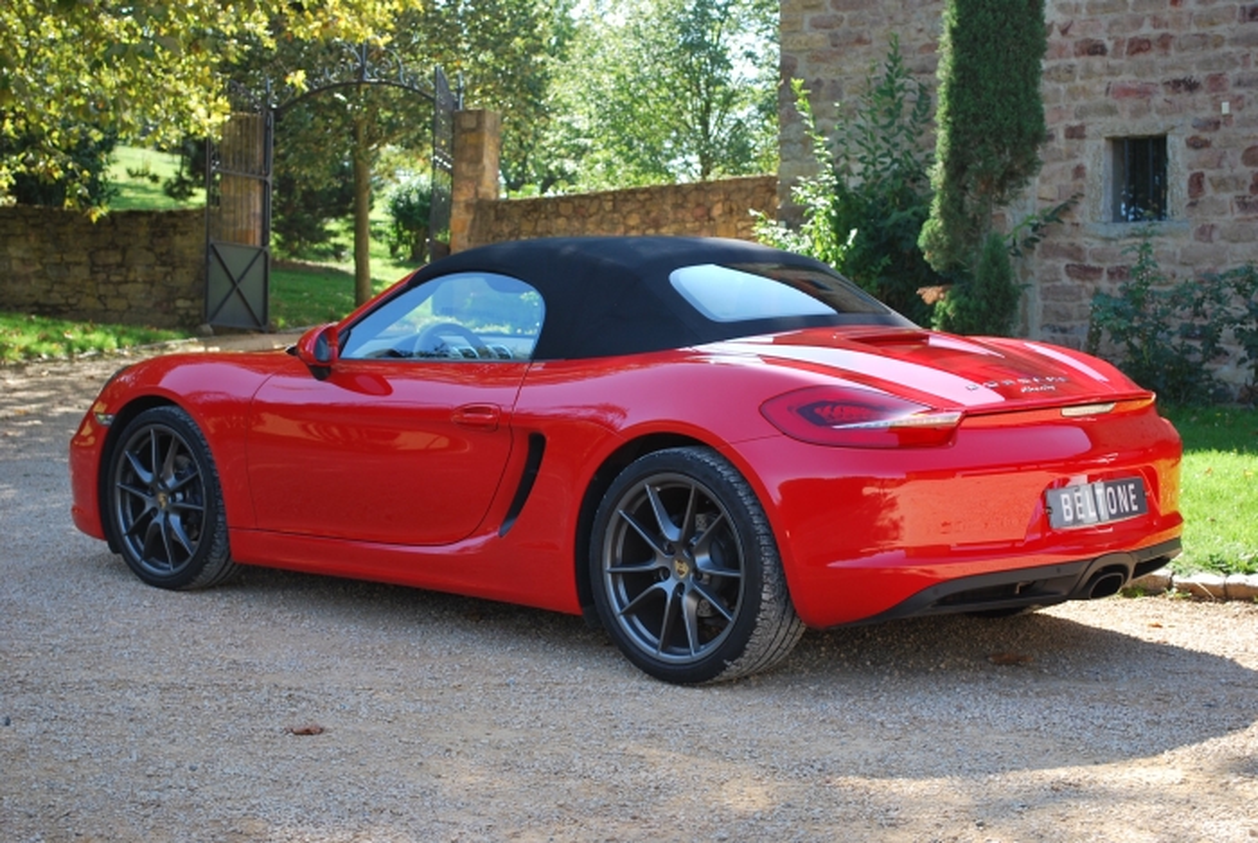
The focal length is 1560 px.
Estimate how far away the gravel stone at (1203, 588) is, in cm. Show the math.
Endpoints: (1174, 582), (1225, 588)
Real size ~ 19.8 cm
Size in the image = sqrt((1225 - 1174)**2 + (588 - 582)**2) = 51 px
Depth = focal length * real size / size in the image = 1560 * 19.8 / 51 = 605.6 cm
